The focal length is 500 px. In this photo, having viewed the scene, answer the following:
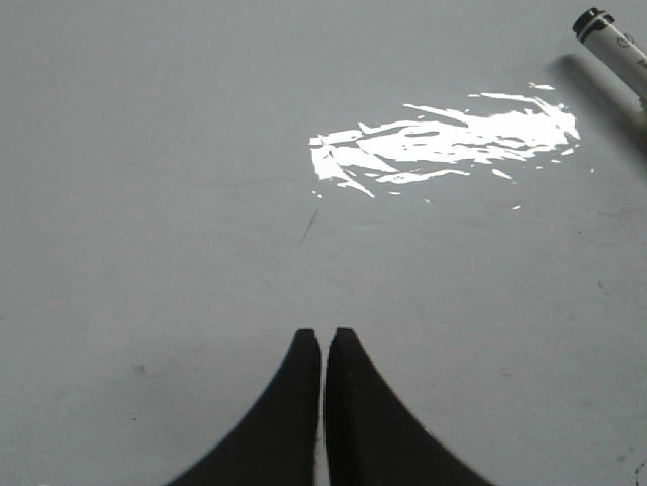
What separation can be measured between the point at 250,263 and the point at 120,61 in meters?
0.124

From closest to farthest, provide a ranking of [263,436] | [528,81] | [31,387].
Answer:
[263,436], [31,387], [528,81]

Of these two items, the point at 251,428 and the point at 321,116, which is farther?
the point at 321,116

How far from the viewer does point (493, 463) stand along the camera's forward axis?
178 mm

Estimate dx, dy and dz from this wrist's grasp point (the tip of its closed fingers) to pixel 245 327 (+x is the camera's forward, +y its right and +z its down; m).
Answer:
(0.081, -0.031, 0.008)

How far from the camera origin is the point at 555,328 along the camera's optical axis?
19.8cm

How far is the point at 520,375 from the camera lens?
0.191m

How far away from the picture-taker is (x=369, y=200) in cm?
21.9

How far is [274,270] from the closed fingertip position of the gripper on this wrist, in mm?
93

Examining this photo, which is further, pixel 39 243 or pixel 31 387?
pixel 39 243

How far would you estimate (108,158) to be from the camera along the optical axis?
22.5cm

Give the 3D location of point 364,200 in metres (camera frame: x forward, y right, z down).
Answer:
(0.219, 0.018, -0.010)

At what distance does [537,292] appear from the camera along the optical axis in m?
0.204

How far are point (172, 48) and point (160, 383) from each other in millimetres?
160

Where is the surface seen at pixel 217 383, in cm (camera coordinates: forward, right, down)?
(18.8, -4.0, 6.0)

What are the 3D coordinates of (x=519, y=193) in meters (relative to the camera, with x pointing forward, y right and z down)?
(0.221, 0.086, -0.013)

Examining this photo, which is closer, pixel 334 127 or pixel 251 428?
pixel 251 428

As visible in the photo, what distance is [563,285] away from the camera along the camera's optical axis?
0.674 ft

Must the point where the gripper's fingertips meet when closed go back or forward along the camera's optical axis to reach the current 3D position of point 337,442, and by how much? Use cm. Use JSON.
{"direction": "back", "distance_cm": 2.8}

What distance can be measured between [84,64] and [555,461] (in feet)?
0.868

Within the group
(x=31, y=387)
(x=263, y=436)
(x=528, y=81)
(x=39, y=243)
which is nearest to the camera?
(x=263, y=436)

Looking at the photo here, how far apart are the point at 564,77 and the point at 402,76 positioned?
0.078 m

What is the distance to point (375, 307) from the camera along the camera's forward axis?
0.201 m

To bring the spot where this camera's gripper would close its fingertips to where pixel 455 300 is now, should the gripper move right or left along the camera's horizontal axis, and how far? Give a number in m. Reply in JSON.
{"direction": "right", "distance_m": 0.054}

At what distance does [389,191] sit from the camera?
0.221 m

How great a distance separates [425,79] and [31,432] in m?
0.220

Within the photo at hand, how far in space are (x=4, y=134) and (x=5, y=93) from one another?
0.023 m
